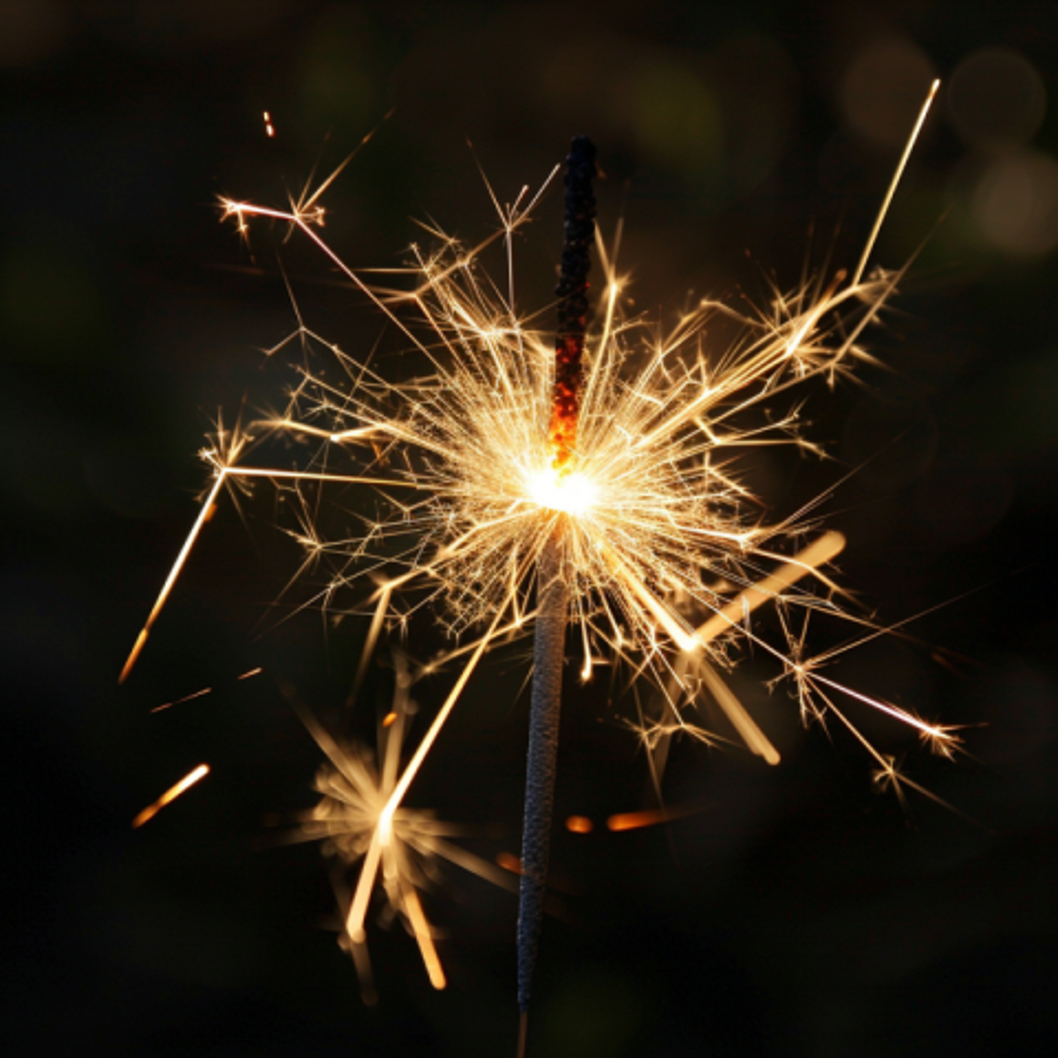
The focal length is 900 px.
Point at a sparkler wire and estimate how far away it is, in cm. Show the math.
Position in the image: (552, 567)
Endpoints: (525, 1010), (585, 137)
Apparent span = sqrt((585 - 525)**2 + (1010 - 137)**2) = 875 px
Real span ~ 10.8 cm
Depth = focal length * real span / apparent span = 900 * 10.8 / 875 = 11.1 cm
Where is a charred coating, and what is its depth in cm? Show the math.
Position in the image: (571, 296)
Endpoints: (563, 468), (585, 137)
Apparent span = sqrt((585 - 563)**2 + (468 - 137)**2) = 332 px
Real span ~ 3.8 cm
Depth = focal length * real span / apparent span = 900 * 3.8 / 332 = 10.3 cm
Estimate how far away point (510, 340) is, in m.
0.121
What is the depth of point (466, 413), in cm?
12.1
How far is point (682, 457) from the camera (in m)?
0.119
